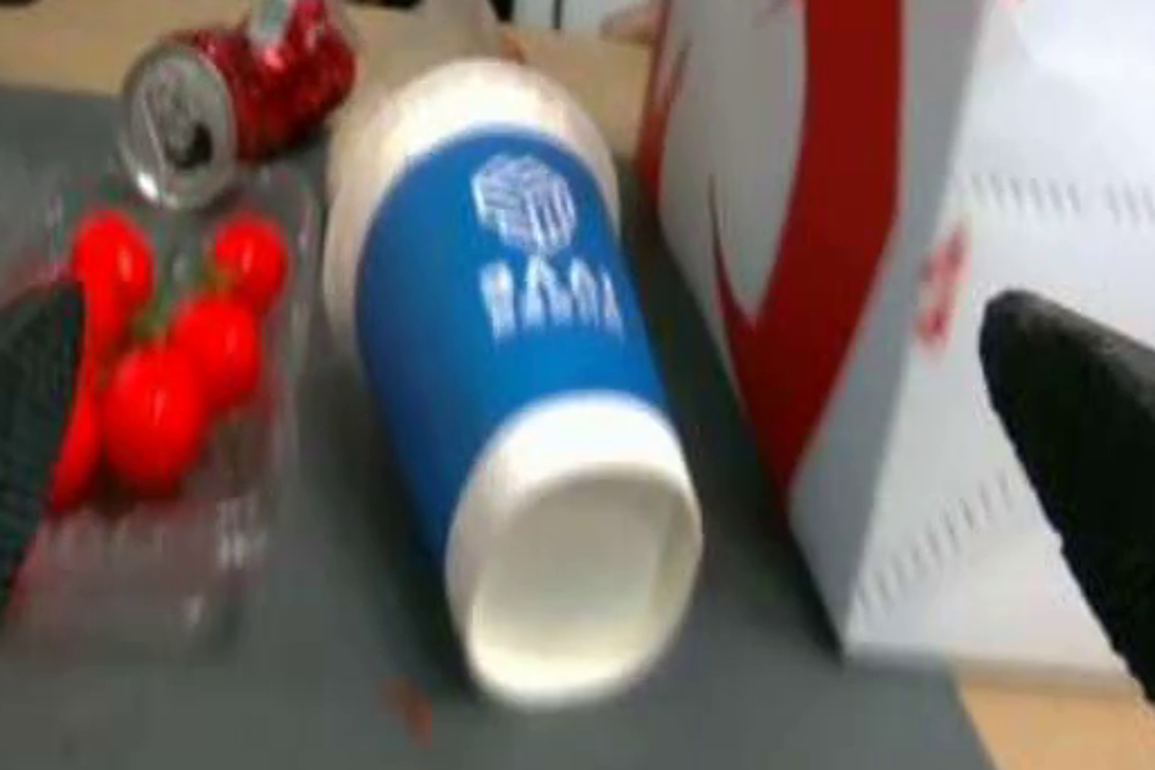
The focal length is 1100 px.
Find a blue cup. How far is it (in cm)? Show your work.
Location: (480, 293)
Edge pixels: (381, 415), (650, 348)
Size in the image = √((650 − 381)² + (415 − 348)²) = 277 px
True size ≈ 7.1 cm
Distance = focal length × true size / size in the image = 1100 × 7.1 / 277 = 28.2 cm
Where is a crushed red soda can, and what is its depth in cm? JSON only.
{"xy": [219, 97], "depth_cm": 45.6}
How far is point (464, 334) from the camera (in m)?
0.26
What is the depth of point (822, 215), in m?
0.29
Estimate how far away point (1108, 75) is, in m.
0.23
